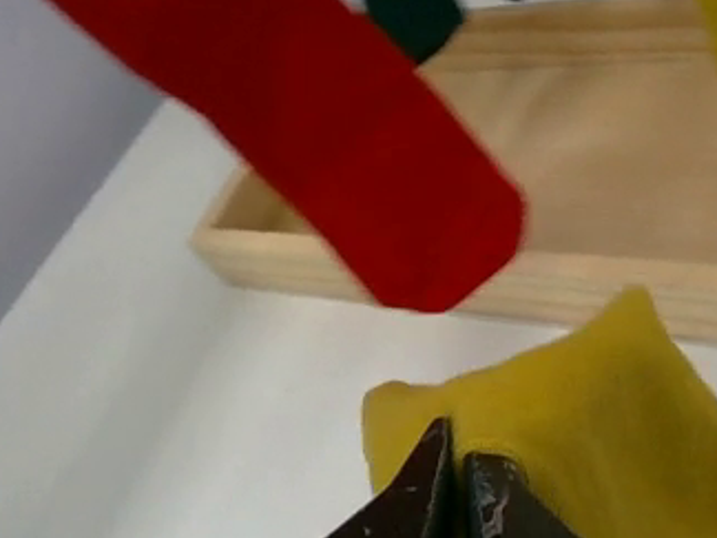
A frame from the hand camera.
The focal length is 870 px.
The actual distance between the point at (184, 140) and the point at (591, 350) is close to 0.725 meters.
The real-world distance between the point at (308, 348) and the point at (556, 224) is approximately 0.181 meters.
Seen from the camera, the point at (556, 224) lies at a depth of 0.538 meters.
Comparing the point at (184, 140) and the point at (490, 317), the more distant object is the point at (184, 140).
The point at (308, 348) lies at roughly 0.582 meters from the camera.
